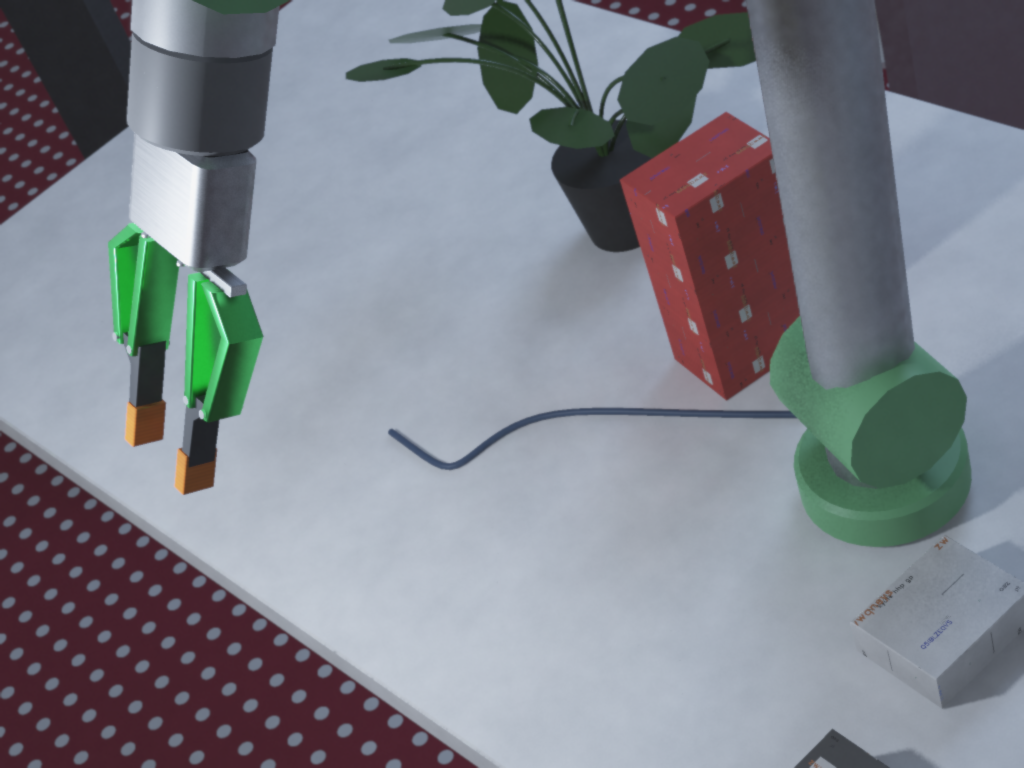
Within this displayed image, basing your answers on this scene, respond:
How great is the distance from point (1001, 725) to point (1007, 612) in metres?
0.068

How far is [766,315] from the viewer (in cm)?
129.7

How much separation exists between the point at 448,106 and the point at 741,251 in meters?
0.527

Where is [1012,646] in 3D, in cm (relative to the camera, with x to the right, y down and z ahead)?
(30.8, 16.1, 110.3)

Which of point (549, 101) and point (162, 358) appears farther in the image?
point (549, 101)

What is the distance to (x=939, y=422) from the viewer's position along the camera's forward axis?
1.134 m

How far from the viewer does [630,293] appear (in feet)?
4.708

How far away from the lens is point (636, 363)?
137.6cm

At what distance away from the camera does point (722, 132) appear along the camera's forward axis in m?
1.252

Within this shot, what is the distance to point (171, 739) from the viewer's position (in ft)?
8.189

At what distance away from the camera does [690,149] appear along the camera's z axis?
1249 mm

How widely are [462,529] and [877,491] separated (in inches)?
12.05

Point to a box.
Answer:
(716, 251)

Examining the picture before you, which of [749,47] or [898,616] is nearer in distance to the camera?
[898,616]

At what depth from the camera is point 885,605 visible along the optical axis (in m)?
1.114

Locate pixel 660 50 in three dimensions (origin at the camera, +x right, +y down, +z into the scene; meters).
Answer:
(0.110, -0.247, 1.330)

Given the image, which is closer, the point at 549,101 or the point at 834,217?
the point at 834,217

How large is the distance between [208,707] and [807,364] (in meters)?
1.575
